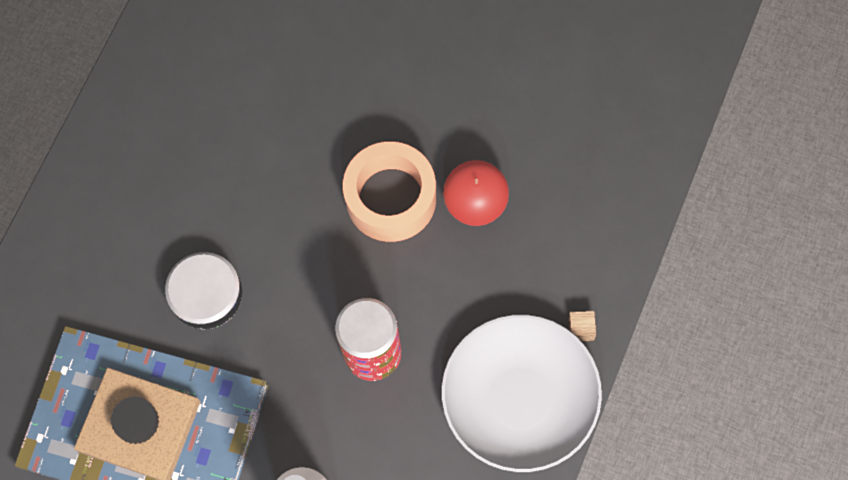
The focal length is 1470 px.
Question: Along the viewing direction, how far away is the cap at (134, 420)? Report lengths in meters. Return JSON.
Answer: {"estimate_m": 1.61}

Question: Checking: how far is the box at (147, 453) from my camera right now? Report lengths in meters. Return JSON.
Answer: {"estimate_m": 1.62}

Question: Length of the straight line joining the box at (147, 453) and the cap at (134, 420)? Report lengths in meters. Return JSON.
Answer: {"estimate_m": 0.04}

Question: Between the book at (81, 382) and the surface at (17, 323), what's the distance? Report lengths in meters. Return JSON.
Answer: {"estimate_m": 0.12}

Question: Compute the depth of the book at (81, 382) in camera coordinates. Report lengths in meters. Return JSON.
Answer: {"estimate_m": 1.67}

